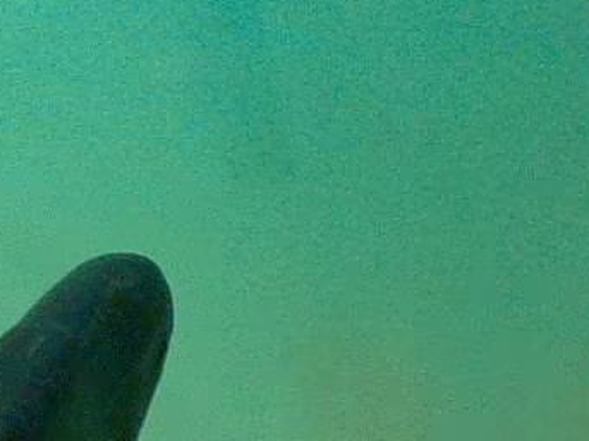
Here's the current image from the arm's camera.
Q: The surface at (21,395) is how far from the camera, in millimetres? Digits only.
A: 63
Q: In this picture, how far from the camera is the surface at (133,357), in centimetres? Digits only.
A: 8.5
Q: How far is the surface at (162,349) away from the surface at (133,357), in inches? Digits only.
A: 0.4
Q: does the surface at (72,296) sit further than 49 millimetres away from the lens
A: Yes.
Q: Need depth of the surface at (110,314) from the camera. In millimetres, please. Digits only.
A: 79
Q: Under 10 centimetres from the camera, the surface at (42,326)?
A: Yes.
